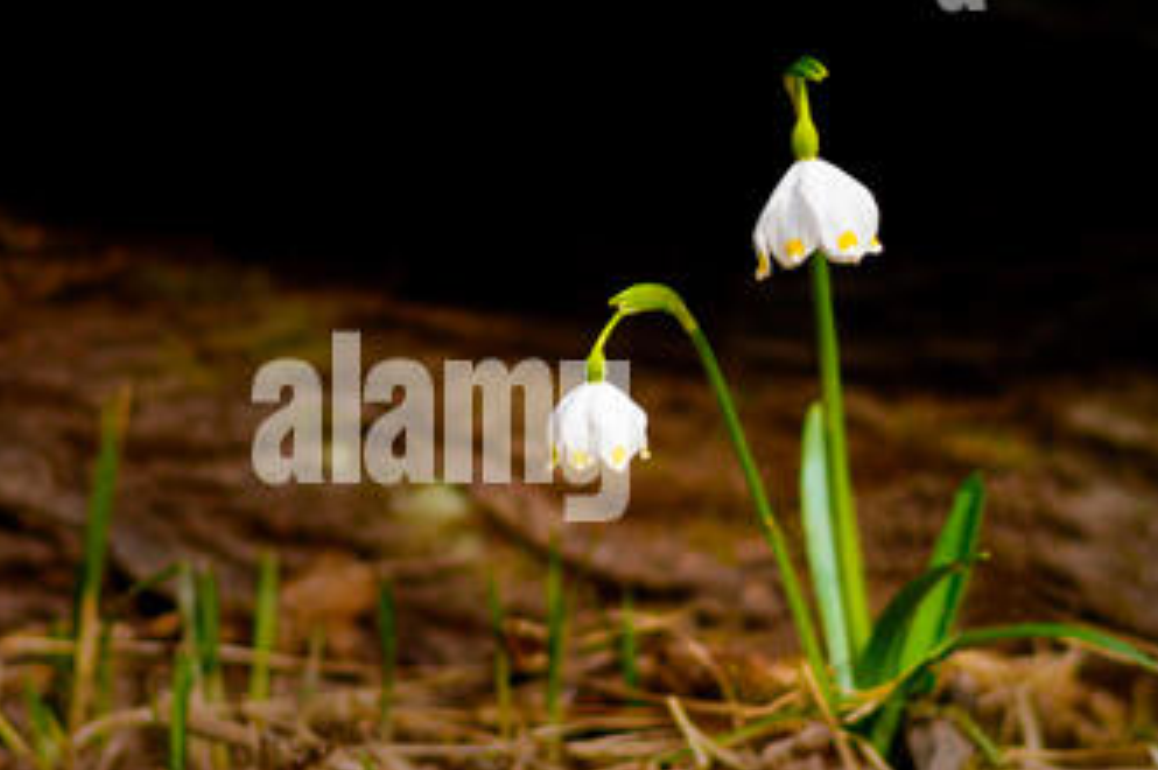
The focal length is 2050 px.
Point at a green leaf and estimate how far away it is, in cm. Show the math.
Position in the image: (823, 544)
Endpoints: (809, 407), (844, 687)
Apparent size = sqrt((844 - 809)**2 + (687 - 407)**2) = 282 px
Physical size ~ 5.8 cm
Distance = focal length * physical size / apparent size = 2050 * 5.8 / 282 = 42.2 cm
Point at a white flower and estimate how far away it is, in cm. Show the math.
Position in the image: (816, 218)
Endpoints: (753, 236), (876, 201)
Apparent size = sqrt((876 - 753)**2 + (236 - 201)**2) = 128 px
Physical size ~ 2.2 cm
Distance = focal length * physical size / apparent size = 2050 * 2.2 / 128 = 35.2 cm
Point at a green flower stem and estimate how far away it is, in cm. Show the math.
Position in the image: (837, 460)
Endpoints: (816, 253), (858, 649)
Apparent size = sqrt((858 - 816)**2 + (649 - 253)**2) = 398 px
Physical size ~ 7.8 cm
Distance = focal length * physical size / apparent size = 2050 * 7.8 / 398 = 40.2 cm
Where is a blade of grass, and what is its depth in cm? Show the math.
Position in the image: (96, 558)
Endpoints: (71, 743), (124, 386)
Apparent size = sqrt((124 - 71)**2 + (743 - 386)**2) = 361 px
Physical size ~ 8.1 cm
Distance = focal length * physical size / apparent size = 2050 * 8.1 / 361 = 46.0 cm
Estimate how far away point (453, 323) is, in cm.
54.3
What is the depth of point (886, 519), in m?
0.497
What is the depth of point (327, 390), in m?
0.532
